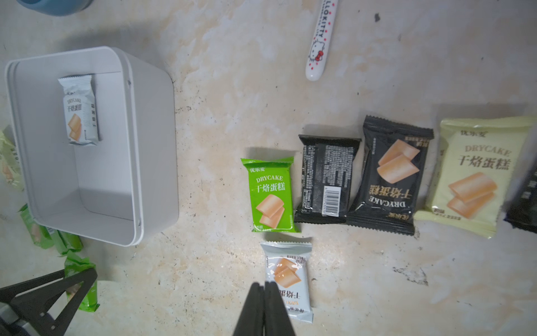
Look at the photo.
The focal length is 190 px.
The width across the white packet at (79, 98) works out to 4 cm.
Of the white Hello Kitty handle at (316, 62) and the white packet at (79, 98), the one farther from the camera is the white packet.
